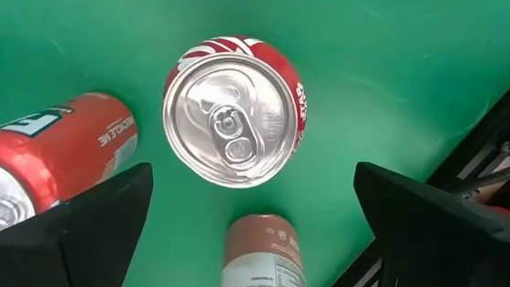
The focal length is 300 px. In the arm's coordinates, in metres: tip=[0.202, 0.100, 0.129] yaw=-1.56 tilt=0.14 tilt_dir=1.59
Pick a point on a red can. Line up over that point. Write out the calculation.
Red can: pixel (234, 110)
Where the gripper would land: (262, 165)
Gap right in the picture ~ -0.012 m
Gap up in the picture ~ 0.021 m
Picture right, in the arm's axes = (cos(yaw), sin(yaw)) = (cos(-1.56), sin(-1.56)) = (0.011, -1.000)
Picture up, in the arm's axes = (-sin(yaw), cos(yaw)) = (1.000, 0.011)
Move = gap right * picture right + gap up * picture up = -0.012 * (0.011, -1.000) + 0.021 * (1.000, 0.011) = (0.021, 0.012) m
Target = tip + move = (0.202, 0.100) + (0.021, 0.012) = (0.223, 0.112) m
Length of the move = sqrt(0.021**2 + 0.012**2) = 0.024 m
Lined up already (within 0.02 m)? 0.024 >= 0.02, so no
